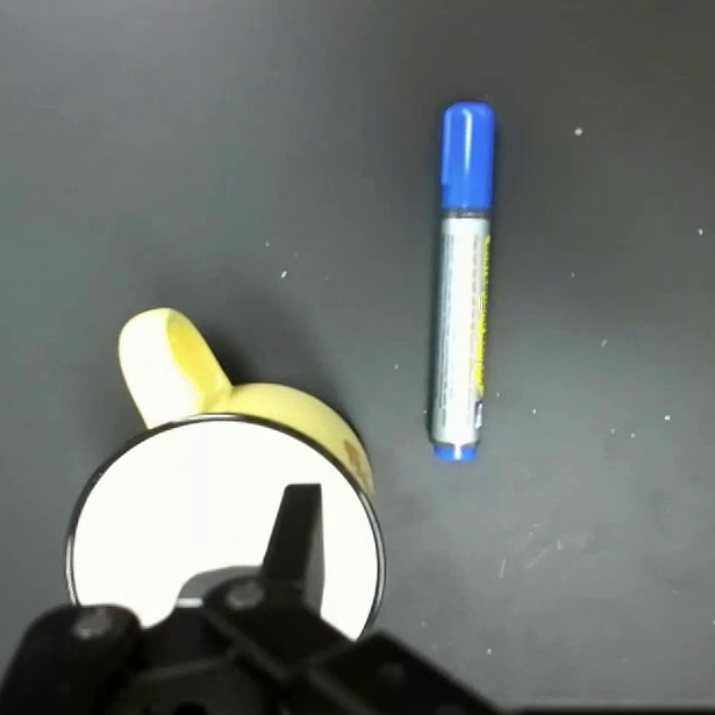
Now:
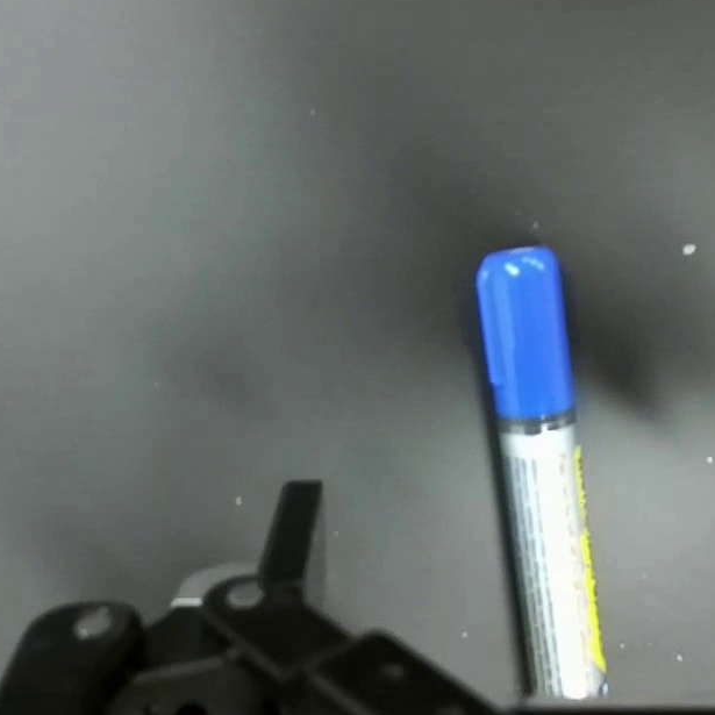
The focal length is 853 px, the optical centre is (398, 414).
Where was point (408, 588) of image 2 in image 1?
[365, 326]
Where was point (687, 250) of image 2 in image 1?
[585, 132]
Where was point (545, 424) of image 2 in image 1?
[470, 213]
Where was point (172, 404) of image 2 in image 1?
[237, 168]
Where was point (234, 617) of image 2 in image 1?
on the gripper
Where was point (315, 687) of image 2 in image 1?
on the gripper
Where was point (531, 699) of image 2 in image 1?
[432, 418]
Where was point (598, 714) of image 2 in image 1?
on the gripper
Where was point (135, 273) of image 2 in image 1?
[232, 78]
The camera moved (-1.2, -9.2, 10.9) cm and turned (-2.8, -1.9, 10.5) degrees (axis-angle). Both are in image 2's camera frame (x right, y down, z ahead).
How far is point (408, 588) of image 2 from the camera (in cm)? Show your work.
Match in image 1: (365, 326)
Lens distortion: small
Corrected for the turn = (365, 326) rotated by (2.8, 1.9, -10.5) degrees = (374, 289)
Shift in y = 289 - 588 = -299 px
Pixels from centre = 289 - 414 = -125 px
Depth = (focal length * move down - pixels from centre * move ahead) / shift = (853 * (-9.2) - (-125) * 10.9) / (-299) = (-7847.6 - (-1362.5)) / (-299) = -6485.1 / (-299) = 21.7 cm
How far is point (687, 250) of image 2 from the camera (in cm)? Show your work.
Match in image 1: (585, 132)
Lens distortion: small
Corrected for the turn = (585, 132) rotated by (2.8, 1.9, -10.5) degrees = (558, 50)
Shift in y = 50 - 250 = -200 px
Pixels from centre = 50 - 414 = -364 px
Depth = (focal length * move down - pixels from centre * move ahead) / shift = (853 * (-9.2) - (-364) * 10.9) / (-200) = (-7847.6 - (-3967.6)) / (-200) = -3880 / (-200) = 19.4 cm
